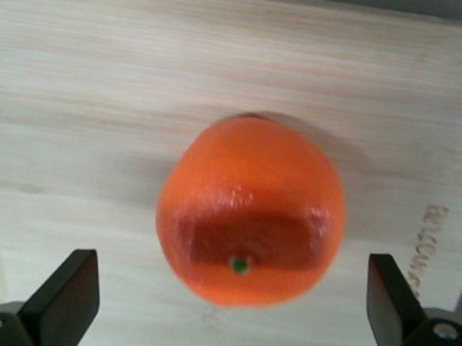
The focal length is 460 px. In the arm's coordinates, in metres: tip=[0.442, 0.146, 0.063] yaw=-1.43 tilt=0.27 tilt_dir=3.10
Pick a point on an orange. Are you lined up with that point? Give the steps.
Orange: pixel (252, 206)
Going straight down, the gripper lands at: (234, 271)
Offset right in the picture ≈ 0.007 m
Offset up in the picture ≈ 0.025 m
Picture right, in the arm's axes = (cos(yaw), sin(yaw)) = (cos(-1.43), sin(-1.43)) = (0.140, -0.990)
Picture up, in the arm's axes = (-sin(yaw), cos(yaw)) = (0.990, 0.140)
Move = offset right * picture right + offset up * picture up = 0.007 * (0.140, -0.990) + 0.025 * (0.990, 0.140) = (0.026, -0.003) m
Goal = tip + move = (0.442, 0.146) + (0.026, -0.003) = (0.468, 0.143) m
Length of the move = sqrt(0.026^2 + (-0.003)^2) = 0.026 m
Lined up (within 0.02 m)? 0.026 >= 0.02, so no
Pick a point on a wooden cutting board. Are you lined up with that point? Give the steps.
Wooden cutting board: pixel (82, 77)
Going straight down, the gripper lands at: (234, 271)
Offset right in the picture ≈ -0.070 m
Offset up in the picture ≈ 0.059 m
Picture right, in the arm's axes = (cos(yaw), sin(yaw)) = (cos(-1.43), sin(-1.43)) = (0.140, -0.990)
Picture up, in the arm's axes = (-sin(yaw), cos(yaw)) = (0.990, 0.140)
Move = offset right * picture right + offset up * picture up = -0.070 * (0.140, -0.990) + 0.059 * (0.990, 0.140) = (0.049, 0.078) m
Goal = tip + move = (0.442, 0.146) + (0.049, 0.078) = (0.491, 0.224) m
Length of the move = sqrt(0.049^2 + 0.078^2) = 0.092 m
Lined up (within 0.02 m)? 0.092 >= 0.02, so no
